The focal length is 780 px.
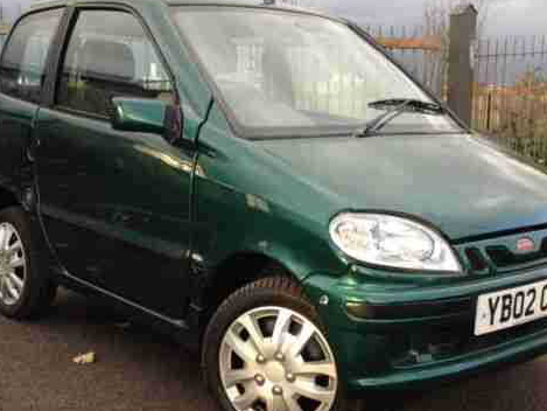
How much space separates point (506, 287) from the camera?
262cm

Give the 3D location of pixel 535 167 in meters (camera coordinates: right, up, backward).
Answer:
(1.12, 0.16, -3.31)

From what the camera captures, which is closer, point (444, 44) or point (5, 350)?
point (5, 350)

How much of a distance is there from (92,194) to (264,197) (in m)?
1.07

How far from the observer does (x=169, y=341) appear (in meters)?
4.06

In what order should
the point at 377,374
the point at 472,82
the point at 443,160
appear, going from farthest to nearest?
the point at 472,82 > the point at 443,160 > the point at 377,374

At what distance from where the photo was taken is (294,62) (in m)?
3.43

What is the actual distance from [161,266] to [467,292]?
1.24m

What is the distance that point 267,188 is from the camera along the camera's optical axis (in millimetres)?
2703

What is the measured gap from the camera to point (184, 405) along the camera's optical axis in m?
3.23

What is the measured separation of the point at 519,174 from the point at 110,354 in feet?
7.00

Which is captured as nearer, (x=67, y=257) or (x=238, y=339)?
(x=238, y=339)

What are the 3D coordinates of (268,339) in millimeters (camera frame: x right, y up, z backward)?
(-16, -470, -2746)

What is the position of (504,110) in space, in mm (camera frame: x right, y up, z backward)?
(2826, 1163, -9531)

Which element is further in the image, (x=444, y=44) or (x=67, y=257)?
(x=444, y=44)

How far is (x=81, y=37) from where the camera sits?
3751 mm

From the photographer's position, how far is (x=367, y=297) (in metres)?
2.43

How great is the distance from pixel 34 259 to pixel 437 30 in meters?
11.7

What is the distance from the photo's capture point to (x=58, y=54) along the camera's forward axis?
3853 mm

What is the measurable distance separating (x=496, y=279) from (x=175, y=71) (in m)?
1.46

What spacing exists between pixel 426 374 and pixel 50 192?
2.10 m

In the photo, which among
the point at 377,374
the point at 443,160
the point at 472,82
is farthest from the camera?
the point at 472,82

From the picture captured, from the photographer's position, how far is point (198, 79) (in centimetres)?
304
